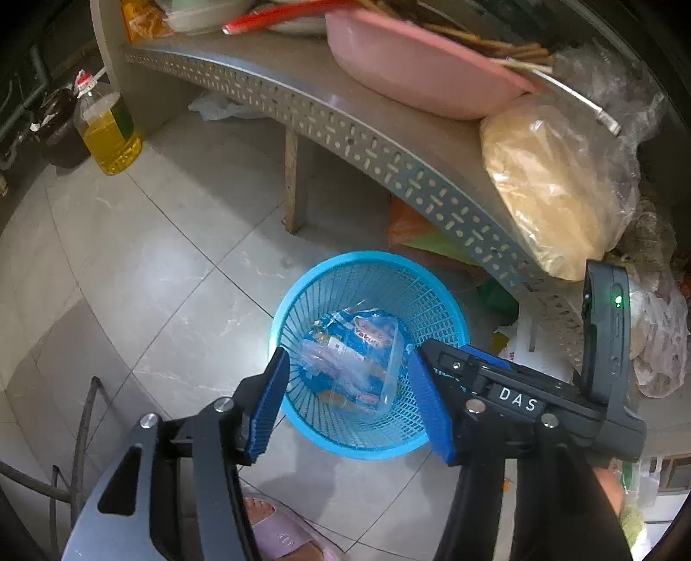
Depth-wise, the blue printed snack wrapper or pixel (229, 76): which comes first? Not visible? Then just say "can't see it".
pixel (229, 76)
